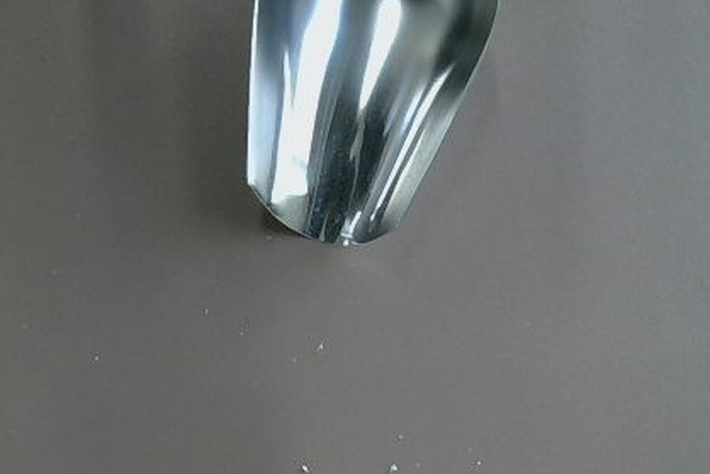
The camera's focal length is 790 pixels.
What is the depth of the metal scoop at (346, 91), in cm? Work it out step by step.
Real size ≈ 8.8 cm
Edges: (248, 89), (462, 95)
Size in pixels = √((462 - 248)² + (95 - 89)²) = 214 px
Depth = focal length · real size / size in pixels = 790 · 8.8 / 214 = 32.5 cm
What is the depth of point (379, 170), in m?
0.330
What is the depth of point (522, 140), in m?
0.349
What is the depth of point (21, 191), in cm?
35.9
